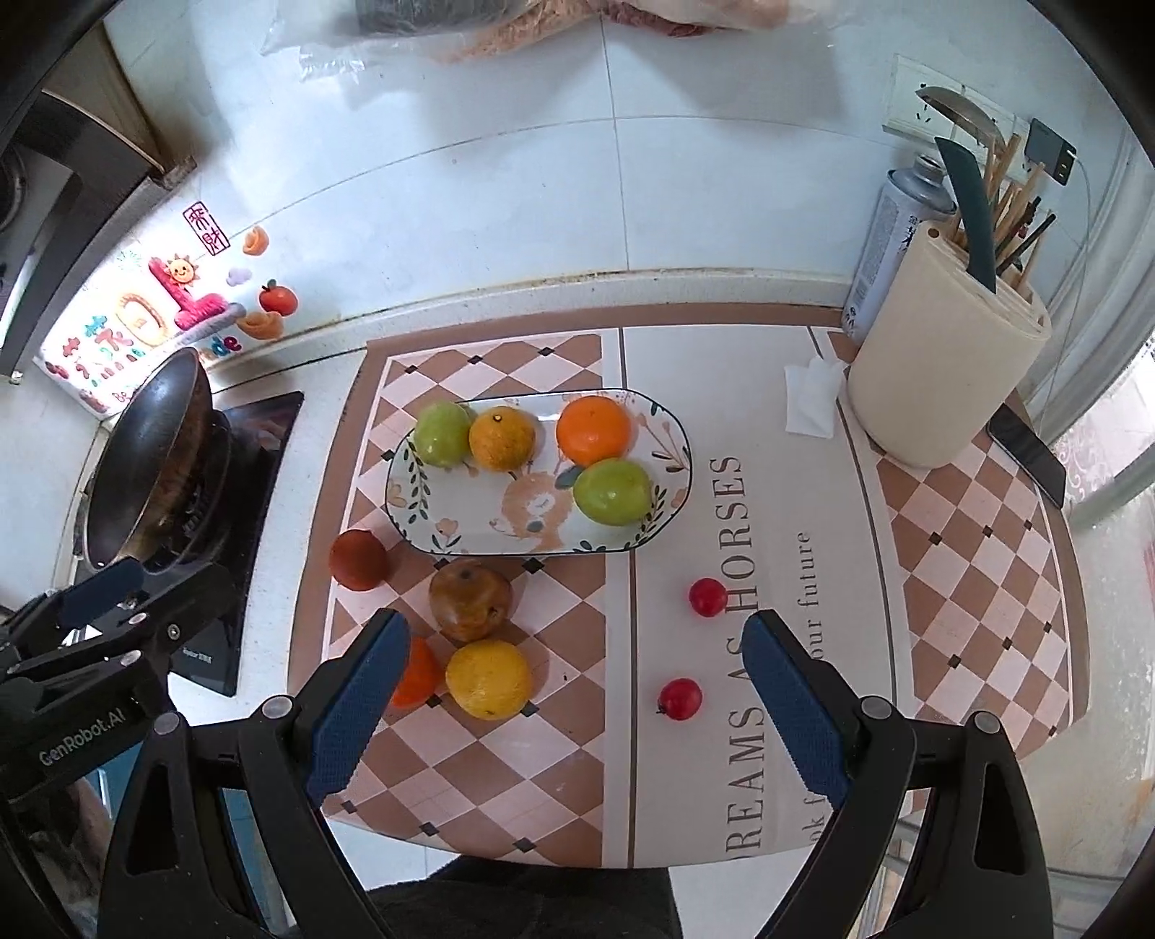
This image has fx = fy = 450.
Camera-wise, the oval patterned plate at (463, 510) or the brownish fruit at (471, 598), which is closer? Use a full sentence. Measured from the camera, the closer of the oval patterned plate at (463, 510) and the brownish fruit at (471, 598) is the brownish fruit.
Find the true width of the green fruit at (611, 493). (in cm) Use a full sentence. In reality, the green fruit at (611, 493) is 5.9 cm wide.
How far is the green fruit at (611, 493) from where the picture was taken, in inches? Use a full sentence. Relative to the camera, the green fruit at (611, 493) sits at a depth of 13.2 in.
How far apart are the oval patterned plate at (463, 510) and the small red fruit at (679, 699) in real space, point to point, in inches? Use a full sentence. Between the oval patterned plate at (463, 510) and the small red fruit at (679, 699), the distance is 9.7 in.
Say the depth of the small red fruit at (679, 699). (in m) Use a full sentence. The camera sees the small red fruit at (679, 699) at a depth of 0.291 m.
